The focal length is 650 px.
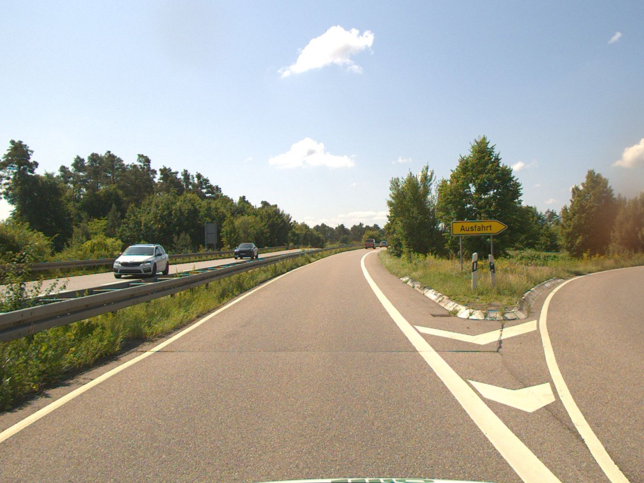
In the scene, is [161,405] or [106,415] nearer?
[106,415]

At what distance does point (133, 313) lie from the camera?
11869 mm

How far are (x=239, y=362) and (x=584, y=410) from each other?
438 cm

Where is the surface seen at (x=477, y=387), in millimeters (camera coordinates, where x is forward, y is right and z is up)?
(7095, 1712, -1526)

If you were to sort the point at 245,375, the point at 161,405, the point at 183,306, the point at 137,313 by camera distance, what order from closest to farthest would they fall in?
the point at 161,405 < the point at 245,375 < the point at 137,313 < the point at 183,306

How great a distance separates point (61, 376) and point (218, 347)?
304cm

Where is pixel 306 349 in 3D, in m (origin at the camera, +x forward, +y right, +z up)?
(9.74, -0.23, -1.54)

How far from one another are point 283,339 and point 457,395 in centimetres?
469

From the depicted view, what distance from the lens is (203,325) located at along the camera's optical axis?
41.9 feet

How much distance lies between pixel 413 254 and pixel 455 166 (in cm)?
1151

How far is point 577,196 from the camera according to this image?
66455 millimetres

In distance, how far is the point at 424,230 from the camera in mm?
43237

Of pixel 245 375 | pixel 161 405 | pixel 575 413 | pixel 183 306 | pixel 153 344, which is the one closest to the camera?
pixel 575 413

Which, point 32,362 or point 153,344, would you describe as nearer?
point 32,362

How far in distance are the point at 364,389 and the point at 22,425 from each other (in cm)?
330

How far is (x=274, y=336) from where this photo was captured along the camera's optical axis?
11.1 metres

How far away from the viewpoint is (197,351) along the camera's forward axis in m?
9.73

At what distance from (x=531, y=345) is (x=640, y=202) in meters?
53.0

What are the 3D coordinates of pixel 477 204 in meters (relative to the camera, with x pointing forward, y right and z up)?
(32.97, 7.98, 1.81)

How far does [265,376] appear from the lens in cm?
770

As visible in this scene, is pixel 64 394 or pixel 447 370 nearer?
pixel 64 394

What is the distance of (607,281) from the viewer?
2492 cm

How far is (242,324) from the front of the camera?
1289cm
